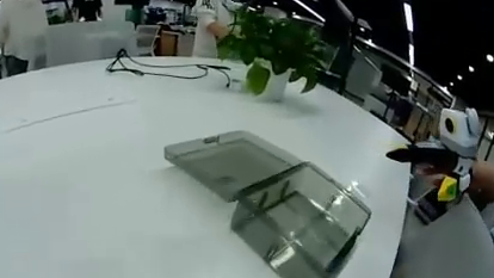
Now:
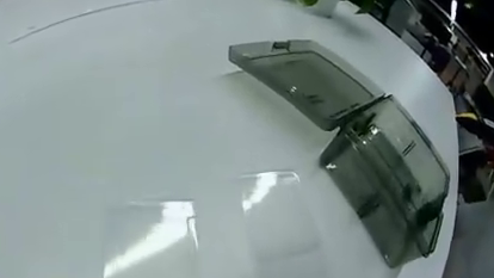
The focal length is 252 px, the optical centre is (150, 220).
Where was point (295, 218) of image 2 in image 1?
[205, 272]
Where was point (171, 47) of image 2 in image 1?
[123, 148]
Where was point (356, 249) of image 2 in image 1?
out of view
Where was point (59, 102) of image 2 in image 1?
[35, 189]
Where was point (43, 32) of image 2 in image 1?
[27, 128]
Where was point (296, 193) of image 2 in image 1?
[208, 254]
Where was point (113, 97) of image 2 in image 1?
[74, 189]
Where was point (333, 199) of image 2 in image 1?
[244, 255]
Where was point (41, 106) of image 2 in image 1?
[21, 192]
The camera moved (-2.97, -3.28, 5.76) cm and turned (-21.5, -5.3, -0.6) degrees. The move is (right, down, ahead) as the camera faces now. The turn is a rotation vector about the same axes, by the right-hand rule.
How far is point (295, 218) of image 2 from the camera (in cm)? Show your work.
In image 1: (205, 272)
Lens distortion: too large to triangulate
Estimated depth ~ 14.7 cm
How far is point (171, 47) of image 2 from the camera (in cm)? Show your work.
In image 1: (123, 148)
Lens distortion: too large to triangulate
Estimated depth ~ 22.8 cm
